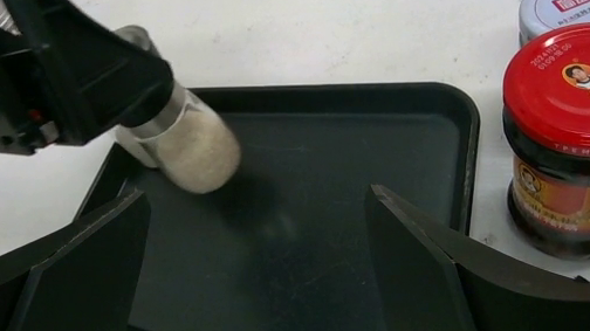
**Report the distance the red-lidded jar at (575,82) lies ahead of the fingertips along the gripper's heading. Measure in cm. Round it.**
It's 6 cm.

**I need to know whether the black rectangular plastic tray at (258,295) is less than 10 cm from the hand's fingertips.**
no

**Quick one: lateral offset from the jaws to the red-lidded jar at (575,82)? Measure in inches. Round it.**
Looks like 5 in to the right.

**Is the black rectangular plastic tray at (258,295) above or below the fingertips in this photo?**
In the photo, the black rectangular plastic tray at (258,295) is below the fingertips.

